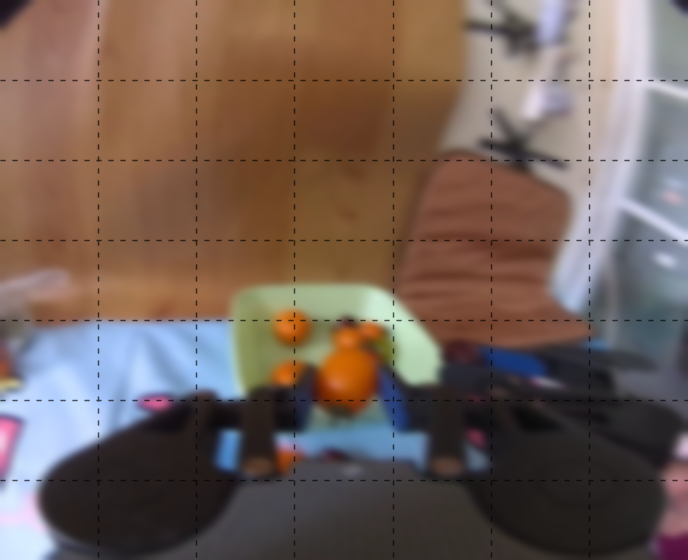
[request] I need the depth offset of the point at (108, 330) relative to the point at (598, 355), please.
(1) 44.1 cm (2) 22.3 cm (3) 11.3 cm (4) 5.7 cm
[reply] 3
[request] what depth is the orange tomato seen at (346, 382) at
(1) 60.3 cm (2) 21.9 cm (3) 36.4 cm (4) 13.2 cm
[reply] 4
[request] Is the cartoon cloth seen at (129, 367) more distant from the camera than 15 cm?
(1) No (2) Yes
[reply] 2
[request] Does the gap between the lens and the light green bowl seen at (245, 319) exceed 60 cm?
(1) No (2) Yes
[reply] 1
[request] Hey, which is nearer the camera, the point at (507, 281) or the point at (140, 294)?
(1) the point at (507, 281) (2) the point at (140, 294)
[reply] 2
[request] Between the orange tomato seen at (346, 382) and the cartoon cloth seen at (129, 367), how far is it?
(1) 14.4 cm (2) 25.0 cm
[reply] 2
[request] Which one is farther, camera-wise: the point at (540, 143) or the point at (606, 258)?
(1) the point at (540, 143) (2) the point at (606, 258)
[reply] 2
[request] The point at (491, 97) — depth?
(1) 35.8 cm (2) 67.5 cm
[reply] 1
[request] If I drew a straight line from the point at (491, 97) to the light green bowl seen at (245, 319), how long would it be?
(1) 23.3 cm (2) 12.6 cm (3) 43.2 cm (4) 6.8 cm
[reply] 3
